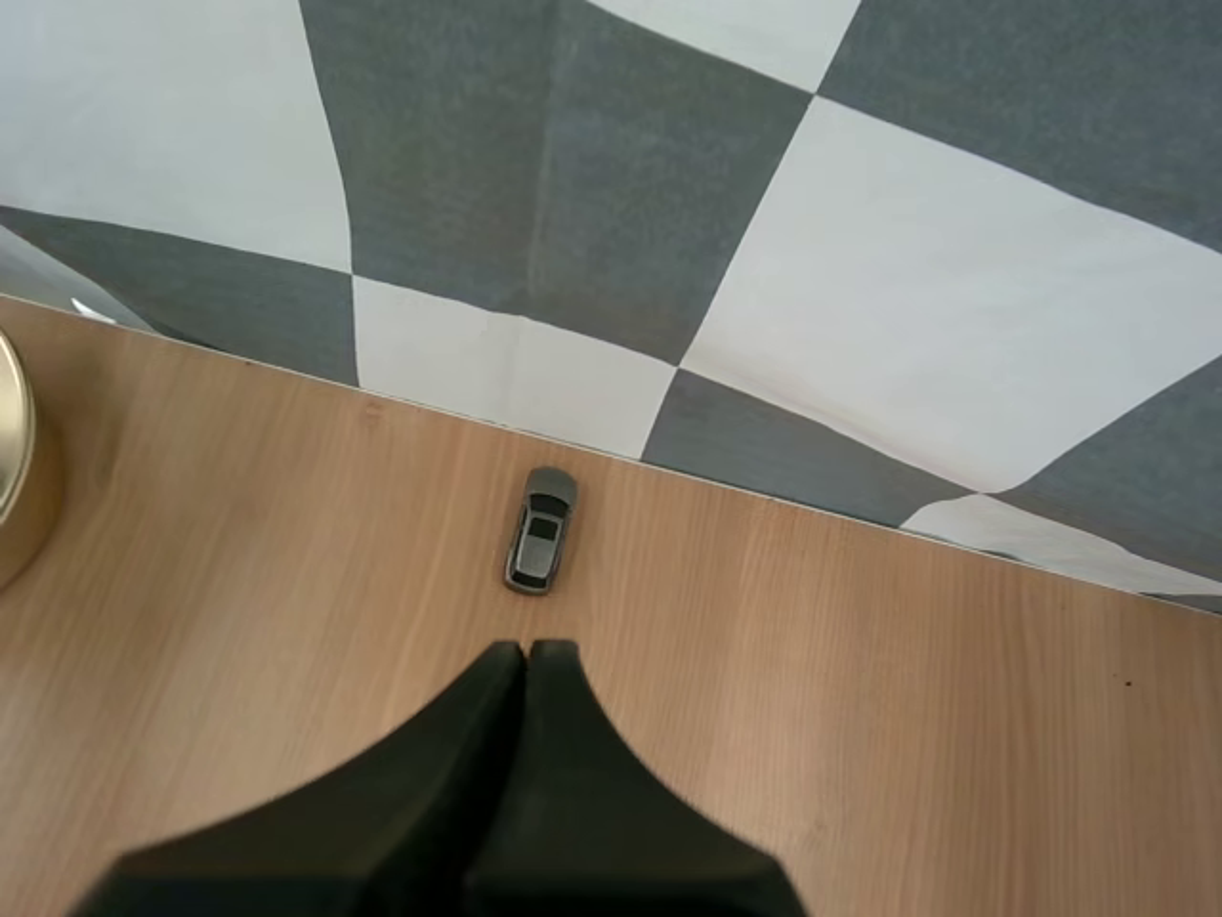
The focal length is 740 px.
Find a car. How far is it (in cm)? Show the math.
Location: (548, 501)
Edge pixels: (526, 593), (557, 469)
Apparent span = √((557 - 526)² + (593 - 469)²) = 128 px
Actual span ≈ 6.7 cm
Distance = focal length · actual span / apparent span = 740 · 6.7 / 128 = 38.7 cm
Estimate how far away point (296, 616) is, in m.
0.36
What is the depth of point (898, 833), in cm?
37.9
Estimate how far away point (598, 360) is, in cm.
35.8
